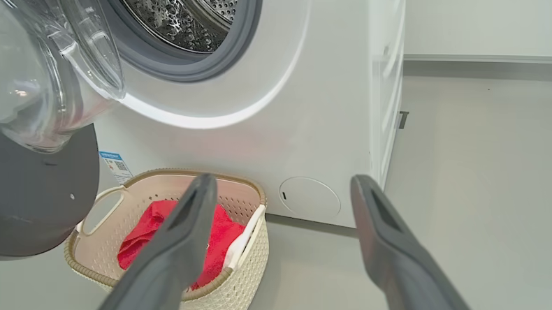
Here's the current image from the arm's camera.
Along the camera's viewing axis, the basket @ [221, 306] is 442 millimetres out.
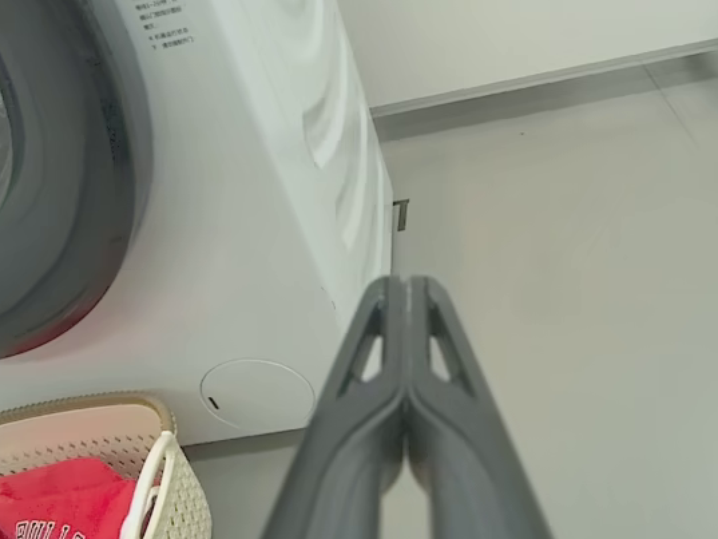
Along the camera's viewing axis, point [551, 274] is 772 millimetres out.
